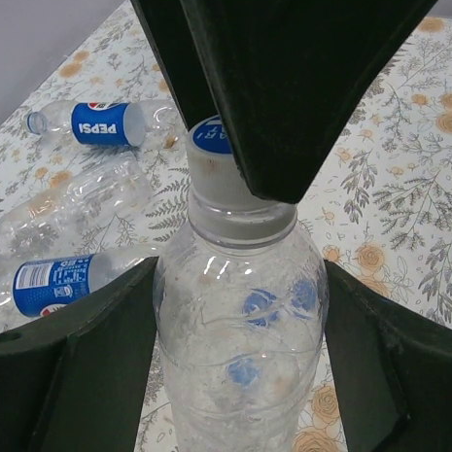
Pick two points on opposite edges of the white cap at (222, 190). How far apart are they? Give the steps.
Real span ~ 3.1 cm
Edge pixels: (186, 147), (262, 237)
Span in pixels = sqrt((262 - 186)**2 + (237 - 147)**2) = 118 px
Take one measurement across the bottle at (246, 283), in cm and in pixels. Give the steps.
Real span ~ 5.7 cm
Edge pixels: (154, 283), (327, 283)
Span in pixels = 327 - 154 = 173 px
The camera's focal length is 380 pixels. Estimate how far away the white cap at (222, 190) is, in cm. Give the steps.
Distance from the camera = focal length * real span / span in pixels = 380 * 3.1 / 118 = 10.0 cm
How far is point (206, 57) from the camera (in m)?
0.063
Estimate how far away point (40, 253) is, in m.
0.448
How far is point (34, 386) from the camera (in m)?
0.060
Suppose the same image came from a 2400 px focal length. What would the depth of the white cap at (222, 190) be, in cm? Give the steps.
Distance from the camera = focal length * real span / span in pixels = 2400 * 3.1 / 118 = 63.1 cm
